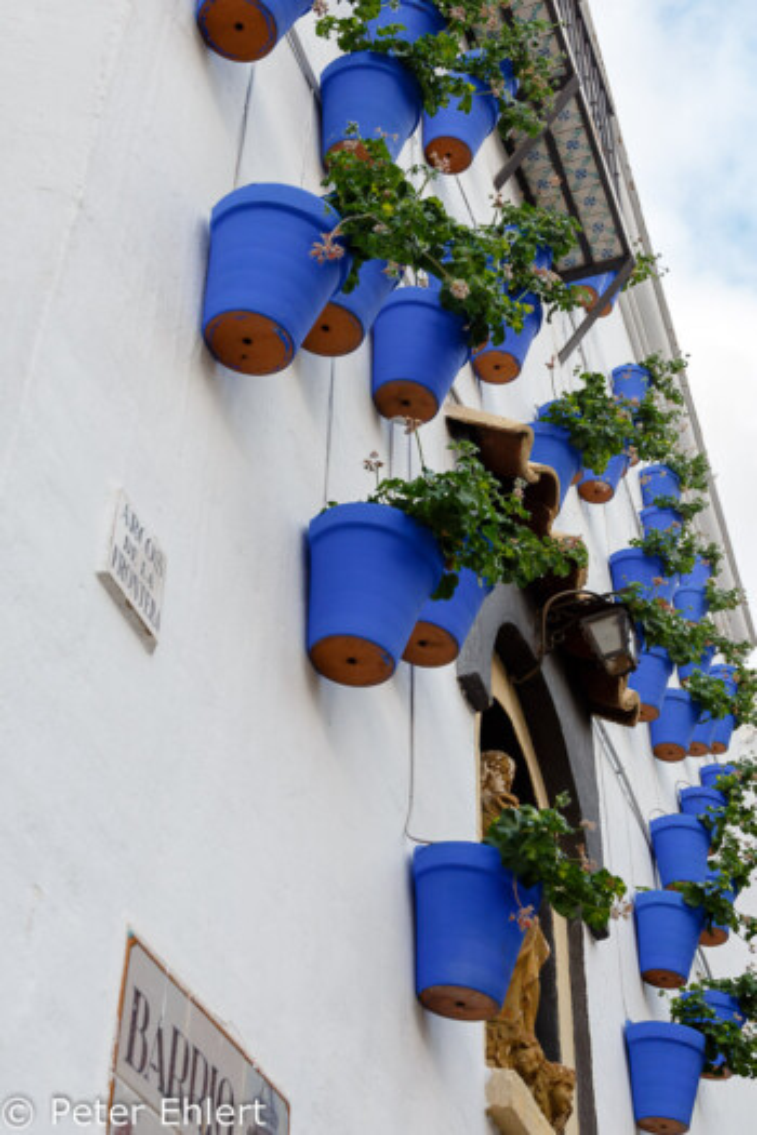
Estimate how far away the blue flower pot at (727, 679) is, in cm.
1180.5
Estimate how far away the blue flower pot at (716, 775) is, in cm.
1234.8
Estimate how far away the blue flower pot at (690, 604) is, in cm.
1218.0
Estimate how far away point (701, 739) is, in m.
11.391
